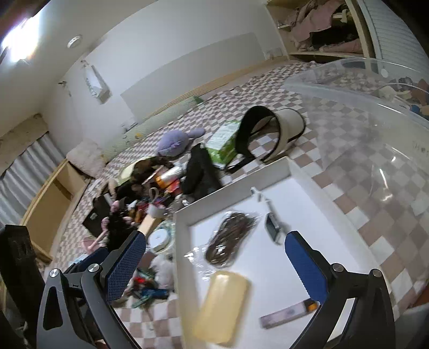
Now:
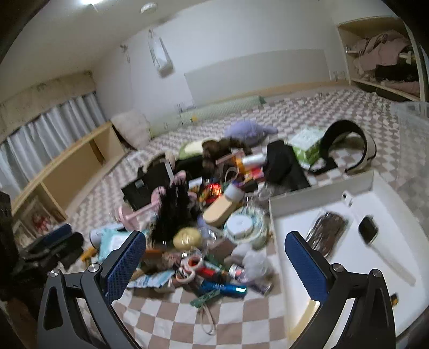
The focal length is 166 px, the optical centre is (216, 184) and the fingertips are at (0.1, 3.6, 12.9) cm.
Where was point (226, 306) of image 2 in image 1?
[157, 307]
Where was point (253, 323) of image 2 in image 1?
[175, 319]
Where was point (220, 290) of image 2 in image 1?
[151, 294]
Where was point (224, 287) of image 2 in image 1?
[154, 291]
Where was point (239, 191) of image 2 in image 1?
[160, 207]
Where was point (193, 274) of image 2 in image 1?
[132, 284]
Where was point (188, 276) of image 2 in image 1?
[129, 286]
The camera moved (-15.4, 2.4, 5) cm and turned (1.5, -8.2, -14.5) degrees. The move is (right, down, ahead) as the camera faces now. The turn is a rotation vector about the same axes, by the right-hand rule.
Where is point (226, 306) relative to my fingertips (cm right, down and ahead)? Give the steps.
Match in image 1: (157, 307)
Lens distortion: too large to triangulate
Depth ~ 20.9 cm
Right of the camera ~ 1.6 cm
Down from the camera ~ 19.2 cm
Offset = (right, down, depth) - fingertips = (1.6, 19.2, 20.9) - (0.1, 3.6, 12.9) = (1.5, 15.6, 8.0) cm
Is that point where the fingertips would close? no
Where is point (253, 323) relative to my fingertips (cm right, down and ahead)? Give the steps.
Match in image 1: (175, 319)
Lens distortion: too large to triangulate
Depth ~ 17.2 cm
Right of the camera ~ 5.3 cm
Down from the camera ~ 19.9 cm
Offset = (right, down, depth) - fingertips = (5.3, 19.9, 17.2) - (0.1, 3.6, 12.9) = (5.2, 16.3, 4.3) cm
Is that point where the fingertips would close? no
